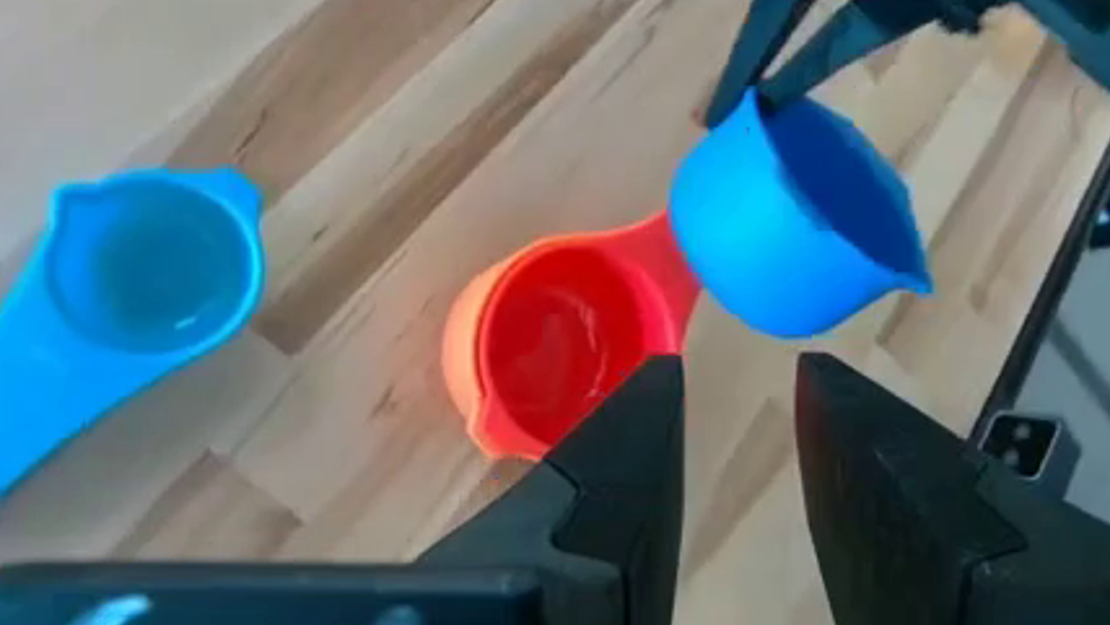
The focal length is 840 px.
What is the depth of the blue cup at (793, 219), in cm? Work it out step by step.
Actual span ≈ 7.2 cm
Edges: (747, 96), (834, 326)
Span in the image = √((834 - 747)² + (326 - 96)²) = 246 px
Distance from the camera = focal length × actual span / span in the image = 840 × 7.2 / 246 = 24.6 cm
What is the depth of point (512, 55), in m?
0.372
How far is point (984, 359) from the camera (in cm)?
51.8
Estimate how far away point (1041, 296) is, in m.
0.556
